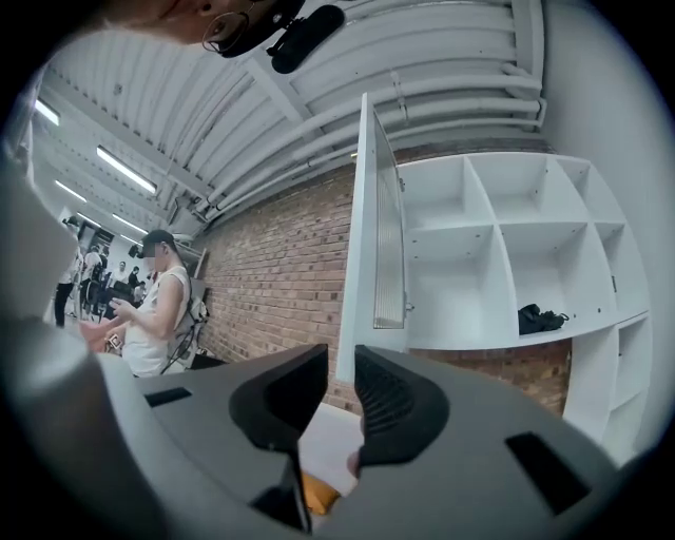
pixel (213, 141) depth (from camera) = 123.7 cm
larger camera distance pixel (413, 152) or pixel (254, 246) = pixel (254, 246)
range pixel (487, 243) to pixel (254, 246) = 162.1 cm
